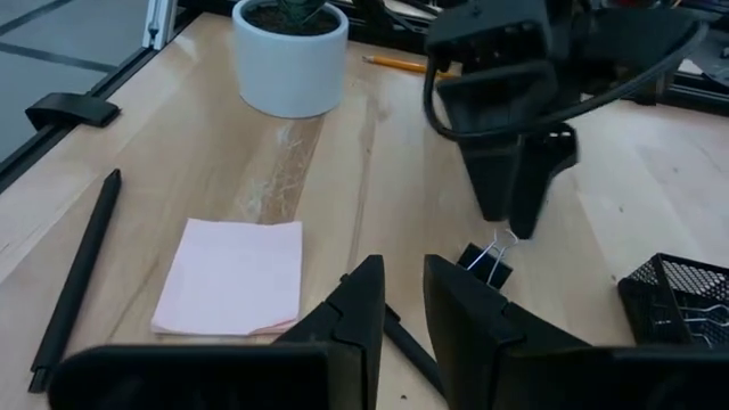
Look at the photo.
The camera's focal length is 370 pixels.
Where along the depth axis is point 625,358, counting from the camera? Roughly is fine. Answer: 3 cm
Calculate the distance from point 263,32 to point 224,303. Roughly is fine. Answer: 20 cm
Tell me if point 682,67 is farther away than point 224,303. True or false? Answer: true
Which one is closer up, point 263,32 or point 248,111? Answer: point 263,32
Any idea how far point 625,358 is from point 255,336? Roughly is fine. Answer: 19 cm
